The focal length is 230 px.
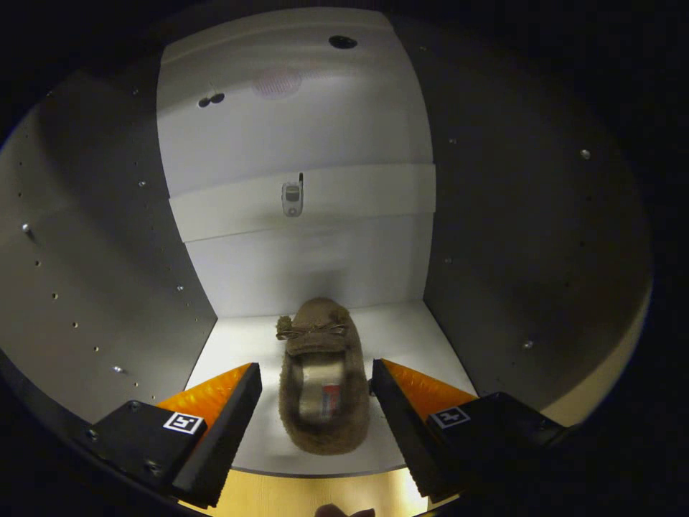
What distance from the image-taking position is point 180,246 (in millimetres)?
262

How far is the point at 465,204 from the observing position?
207 millimetres

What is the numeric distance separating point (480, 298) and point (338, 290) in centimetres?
19.4

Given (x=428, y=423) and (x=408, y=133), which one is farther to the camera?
(x=408, y=133)

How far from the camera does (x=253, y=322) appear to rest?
326 millimetres

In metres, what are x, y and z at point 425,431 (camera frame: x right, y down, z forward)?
(0.035, 0.075, 0.063)

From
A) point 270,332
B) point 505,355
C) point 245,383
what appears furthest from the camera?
point 270,332

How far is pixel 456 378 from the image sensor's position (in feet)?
0.681

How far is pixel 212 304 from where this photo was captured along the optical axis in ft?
1.072

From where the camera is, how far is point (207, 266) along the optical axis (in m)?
0.292

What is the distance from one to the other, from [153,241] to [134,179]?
89 mm

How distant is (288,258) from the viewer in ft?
0.979

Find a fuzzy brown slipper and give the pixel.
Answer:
[323, 378]

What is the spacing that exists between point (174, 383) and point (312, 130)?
1.210 feet

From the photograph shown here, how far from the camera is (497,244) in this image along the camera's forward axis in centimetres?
16.8

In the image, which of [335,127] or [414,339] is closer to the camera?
[335,127]

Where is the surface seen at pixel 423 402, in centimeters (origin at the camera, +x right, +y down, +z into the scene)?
(4.0, 7.5, 8.5)

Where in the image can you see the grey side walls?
(87, 236)

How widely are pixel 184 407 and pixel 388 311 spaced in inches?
11.80
